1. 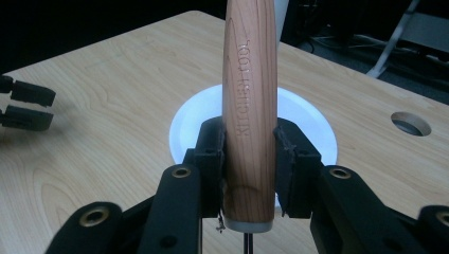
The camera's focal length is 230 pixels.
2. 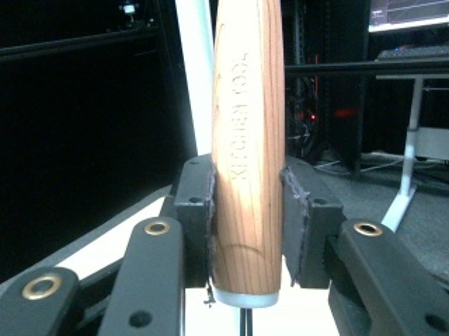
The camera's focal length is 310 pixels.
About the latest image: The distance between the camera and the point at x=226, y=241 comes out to 9.3 centimetres.
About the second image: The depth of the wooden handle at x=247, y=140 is 9.1 centimetres.
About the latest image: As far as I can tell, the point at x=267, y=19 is 9.2 centimetres from the camera.
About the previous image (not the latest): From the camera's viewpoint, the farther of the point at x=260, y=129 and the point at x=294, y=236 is the point at x=294, y=236.
